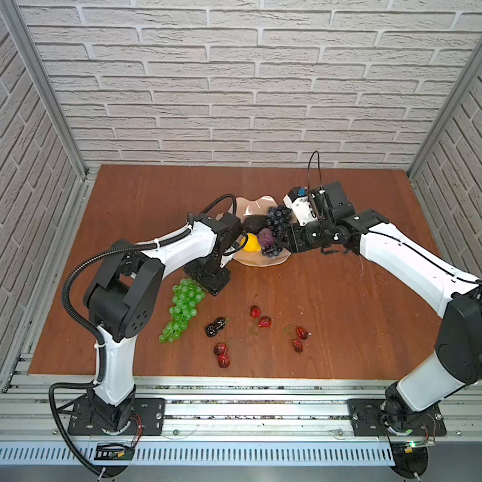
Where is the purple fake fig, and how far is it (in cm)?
(266, 236), 100.1 cm
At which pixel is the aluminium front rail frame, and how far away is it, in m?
(207, 423), 0.748 m
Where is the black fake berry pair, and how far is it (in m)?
(211, 329), 0.860 m
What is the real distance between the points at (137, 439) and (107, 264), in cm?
43.9
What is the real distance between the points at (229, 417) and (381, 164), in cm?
97.1
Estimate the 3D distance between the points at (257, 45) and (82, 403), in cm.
97.1
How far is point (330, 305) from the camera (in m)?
0.93
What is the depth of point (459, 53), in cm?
95.6
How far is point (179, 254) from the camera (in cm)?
59.6
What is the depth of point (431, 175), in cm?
119.4
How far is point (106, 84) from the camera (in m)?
1.02
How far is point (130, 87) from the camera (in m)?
1.03
